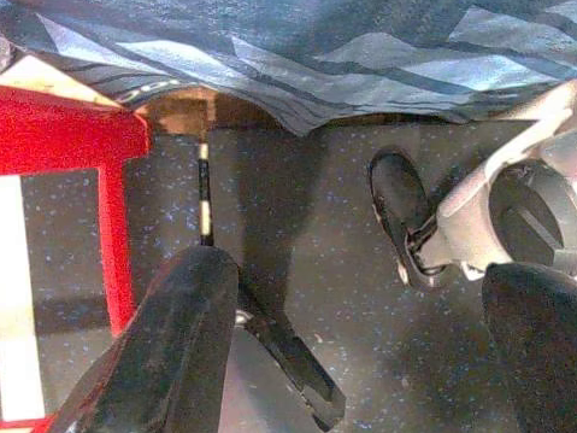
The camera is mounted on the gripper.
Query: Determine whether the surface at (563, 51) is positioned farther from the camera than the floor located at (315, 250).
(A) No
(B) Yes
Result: A
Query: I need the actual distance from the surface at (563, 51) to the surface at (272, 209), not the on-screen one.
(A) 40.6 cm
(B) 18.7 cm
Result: A
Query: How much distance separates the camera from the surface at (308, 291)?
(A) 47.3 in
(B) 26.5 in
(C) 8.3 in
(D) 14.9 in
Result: B
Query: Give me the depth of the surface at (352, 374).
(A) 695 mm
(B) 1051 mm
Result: A
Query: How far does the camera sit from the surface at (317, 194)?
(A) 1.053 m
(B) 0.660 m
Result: B
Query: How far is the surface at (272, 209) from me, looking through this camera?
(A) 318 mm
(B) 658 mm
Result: B
